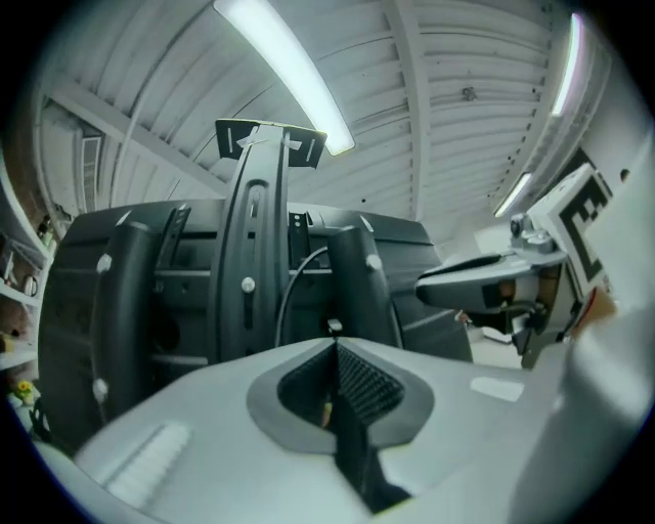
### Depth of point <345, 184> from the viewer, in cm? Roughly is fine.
173

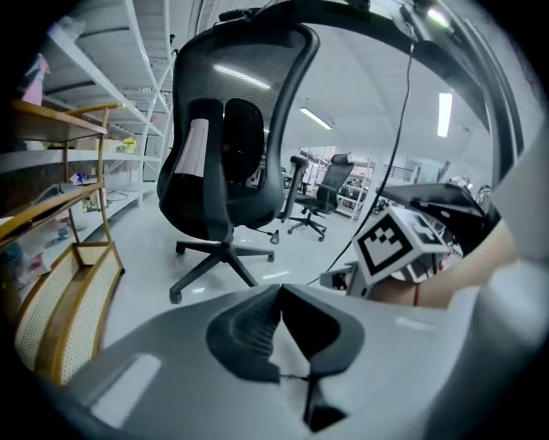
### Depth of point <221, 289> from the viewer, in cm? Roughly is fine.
59

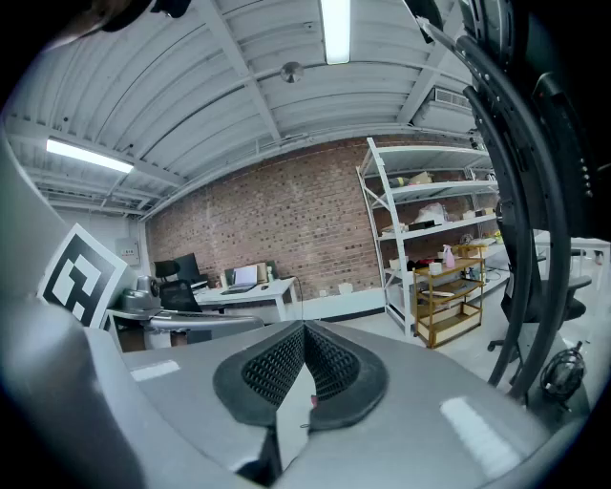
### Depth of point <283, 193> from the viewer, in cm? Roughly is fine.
189

